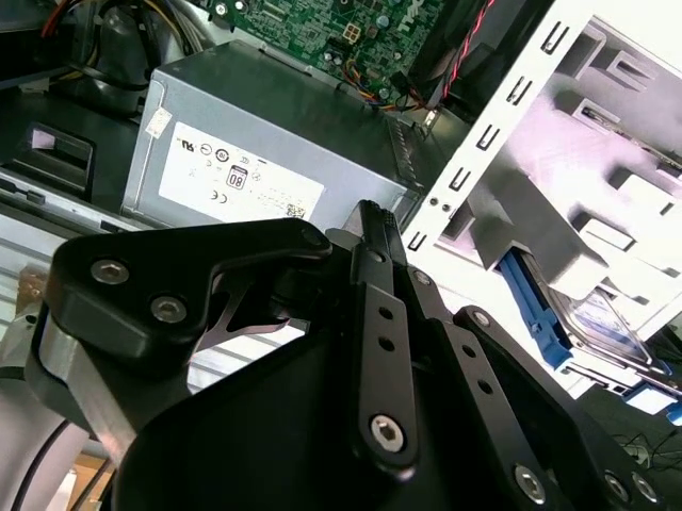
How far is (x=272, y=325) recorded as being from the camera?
111 mm

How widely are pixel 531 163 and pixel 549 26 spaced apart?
21.7 cm

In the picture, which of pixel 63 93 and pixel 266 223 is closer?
pixel 266 223

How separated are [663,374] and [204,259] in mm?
344

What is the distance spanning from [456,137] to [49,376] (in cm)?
19.2

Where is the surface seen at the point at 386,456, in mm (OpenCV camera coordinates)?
(7, 29, 60)

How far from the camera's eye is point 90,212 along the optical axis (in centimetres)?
21.7

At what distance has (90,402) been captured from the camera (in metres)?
0.07

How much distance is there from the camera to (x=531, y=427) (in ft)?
0.31

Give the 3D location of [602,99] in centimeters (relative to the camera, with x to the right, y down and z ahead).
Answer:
(20.6, -12.1, 32.8)

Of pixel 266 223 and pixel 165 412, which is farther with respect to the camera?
pixel 266 223

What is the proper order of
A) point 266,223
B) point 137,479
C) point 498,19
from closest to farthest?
point 137,479 < point 266,223 < point 498,19

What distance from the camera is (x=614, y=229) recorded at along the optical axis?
0.38 meters

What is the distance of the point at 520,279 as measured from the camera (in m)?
0.34

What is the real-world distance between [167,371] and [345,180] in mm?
154

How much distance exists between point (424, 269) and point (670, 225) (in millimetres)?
232

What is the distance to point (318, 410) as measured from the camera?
0.07 metres

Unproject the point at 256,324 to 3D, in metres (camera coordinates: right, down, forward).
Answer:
(-0.021, 0.018, 0.108)

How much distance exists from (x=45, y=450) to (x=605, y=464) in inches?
18.61

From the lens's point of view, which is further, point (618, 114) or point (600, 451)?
point (618, 114)

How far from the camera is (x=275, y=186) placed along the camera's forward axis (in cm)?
21.6

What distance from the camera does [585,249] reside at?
0.828ft

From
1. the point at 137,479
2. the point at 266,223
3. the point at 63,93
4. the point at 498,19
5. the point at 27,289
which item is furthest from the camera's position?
the point at 27,289
